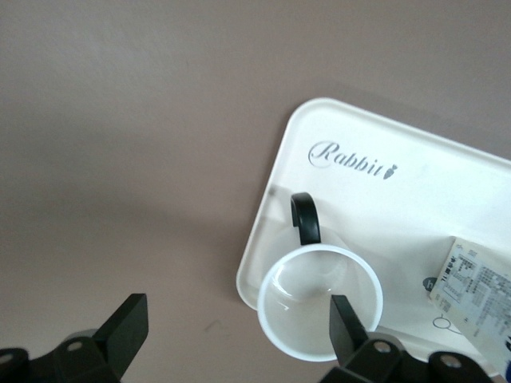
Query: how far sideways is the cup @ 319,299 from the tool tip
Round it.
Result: 7 cm to the right
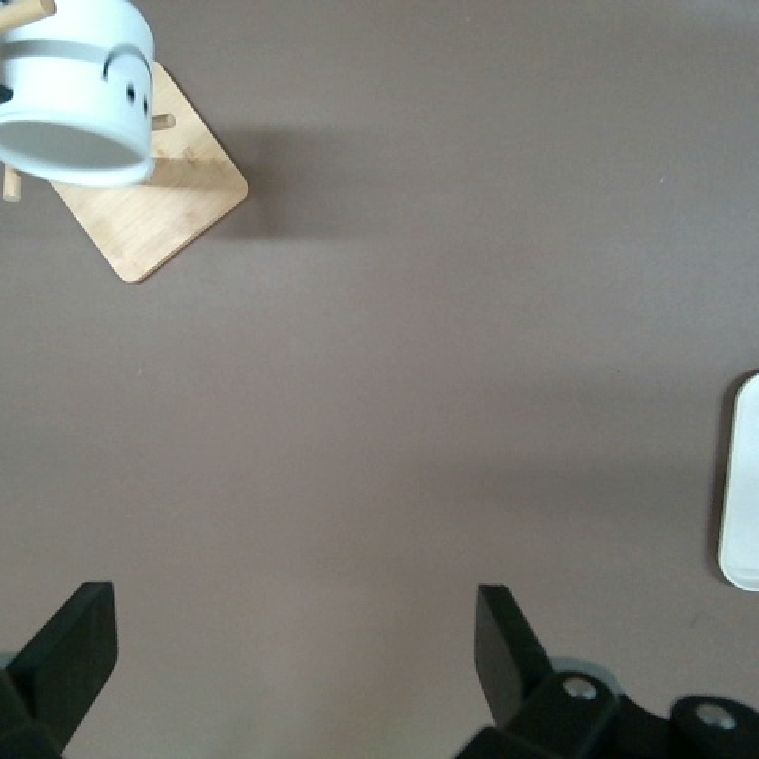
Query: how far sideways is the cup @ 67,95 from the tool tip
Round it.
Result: 13 cm to the left
